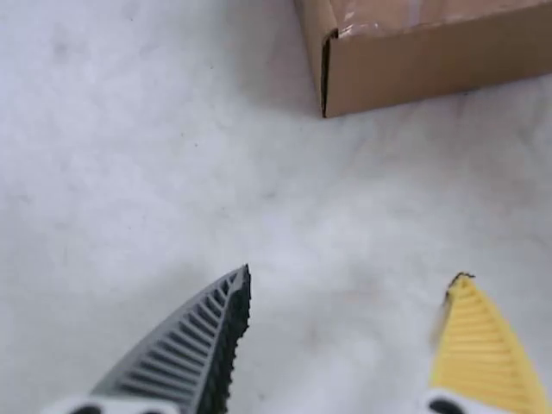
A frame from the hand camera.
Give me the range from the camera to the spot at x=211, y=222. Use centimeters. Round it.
16 centimeters
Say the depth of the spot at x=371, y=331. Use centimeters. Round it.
14 centimeters
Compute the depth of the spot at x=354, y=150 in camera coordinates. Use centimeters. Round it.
16 centimeters
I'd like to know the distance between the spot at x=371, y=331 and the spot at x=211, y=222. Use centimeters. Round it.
7 centimeters
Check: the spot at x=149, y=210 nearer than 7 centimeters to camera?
No
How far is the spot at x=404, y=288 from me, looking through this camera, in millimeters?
144 millimeters
